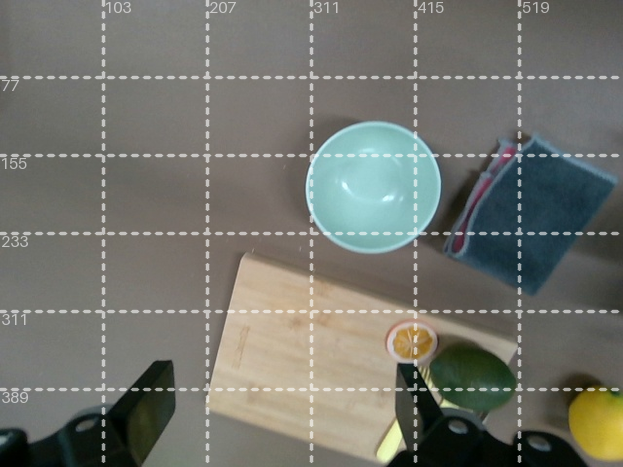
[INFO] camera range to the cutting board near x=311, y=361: 46.1 cm
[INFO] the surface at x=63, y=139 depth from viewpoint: 41.0 cm
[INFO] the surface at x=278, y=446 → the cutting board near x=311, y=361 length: 17.1 cm
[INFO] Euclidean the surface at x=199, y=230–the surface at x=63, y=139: 17.6 cm
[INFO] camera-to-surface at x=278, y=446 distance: 53.5 cm
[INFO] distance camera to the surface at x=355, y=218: 38.1 cm
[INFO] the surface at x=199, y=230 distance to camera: 43.2 cm
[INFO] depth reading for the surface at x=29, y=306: 49.4 cm
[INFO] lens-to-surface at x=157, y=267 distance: 45.4 cm
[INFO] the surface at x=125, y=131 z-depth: 40.0 cm
